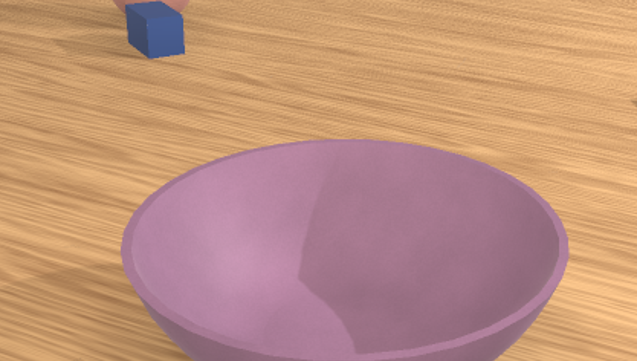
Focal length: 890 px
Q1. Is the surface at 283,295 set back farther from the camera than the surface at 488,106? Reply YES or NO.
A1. NO

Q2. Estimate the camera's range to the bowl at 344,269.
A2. roughly 13.1 inches

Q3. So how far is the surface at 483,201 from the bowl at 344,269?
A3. roughly 2.3 inches

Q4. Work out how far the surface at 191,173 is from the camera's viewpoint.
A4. roughly 12.5 inches

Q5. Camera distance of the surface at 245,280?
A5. roughly 12.6 inches

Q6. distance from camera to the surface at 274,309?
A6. roughly 12.3 inches

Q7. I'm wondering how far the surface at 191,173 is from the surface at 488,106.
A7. roughly 9.1 inches

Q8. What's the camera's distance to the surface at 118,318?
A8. roughly 12.5 inches

